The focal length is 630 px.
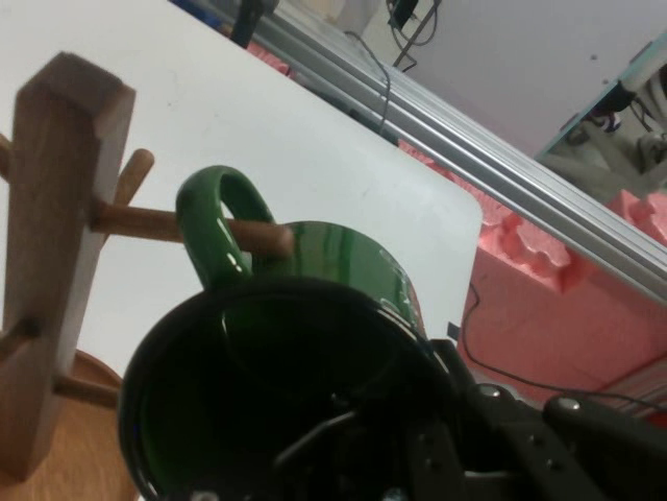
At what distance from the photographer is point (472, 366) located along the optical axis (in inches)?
55.02

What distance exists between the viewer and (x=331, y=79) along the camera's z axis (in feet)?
3.019

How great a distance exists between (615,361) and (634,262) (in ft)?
1.123

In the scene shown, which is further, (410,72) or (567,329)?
(567,329)

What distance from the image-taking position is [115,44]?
638 mm

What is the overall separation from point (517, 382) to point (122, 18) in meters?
1.105

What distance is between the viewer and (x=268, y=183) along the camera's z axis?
62.8cm

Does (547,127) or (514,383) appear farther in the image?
(514,383)

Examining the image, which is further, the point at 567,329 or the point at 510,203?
the point at 567,329

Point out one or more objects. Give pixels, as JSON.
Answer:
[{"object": "square post", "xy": [52, 262]}, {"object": "green handle", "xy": [214, 223]}]

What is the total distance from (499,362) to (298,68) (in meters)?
0.793

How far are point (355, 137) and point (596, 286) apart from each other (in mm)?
633

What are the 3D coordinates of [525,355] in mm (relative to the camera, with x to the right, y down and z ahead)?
(402, 221, 1327)

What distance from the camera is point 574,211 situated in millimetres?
988

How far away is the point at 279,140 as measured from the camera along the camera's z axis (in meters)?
0.669

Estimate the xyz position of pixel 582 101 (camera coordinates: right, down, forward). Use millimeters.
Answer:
(420, -251, 1078)

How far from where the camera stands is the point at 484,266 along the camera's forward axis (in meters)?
1.168

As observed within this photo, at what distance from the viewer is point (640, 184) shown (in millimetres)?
1939
